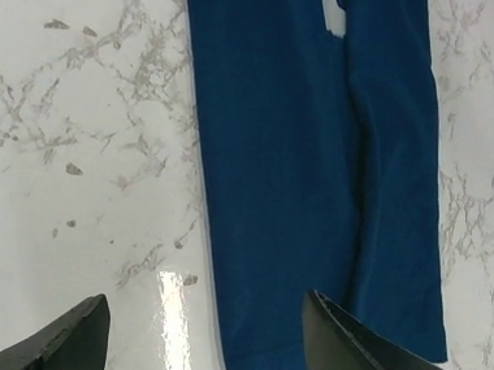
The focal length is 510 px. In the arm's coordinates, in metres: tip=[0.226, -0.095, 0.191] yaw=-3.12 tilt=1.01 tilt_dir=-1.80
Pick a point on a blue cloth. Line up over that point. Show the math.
Blue cloth: at (319, 109)
Where the gripper would land: (100, 294)
Offset right in the image ~ 0.156 m
Offset up in the image ~ 0.133 m
Image right, in the arm's axes = (cos(yaw), sin(yaw)) = (cos(-3.12), sin(-3.12)) = (-1.000, -0.022)
Image up, in the arm's axes = (-sin(yaw), cos(yaw)) = (0.022, -1.000)
Move = offset right * image right + offset up * image up = 0.156 * (-1.000, -0.022) + 0.133 * (0.022, -1.000) = (-0.153, -0.136) m
Target = tip + move = (0.226, -0.095) + (-0.153, -0.136) = (0.073, -0.231) m
Length of the move = sqrt((-0.153)**2 + (-0.136)**2) = 0.205 m
Lined up to begin with (within 0.02 m)? 0.205 >= 0.02, so no
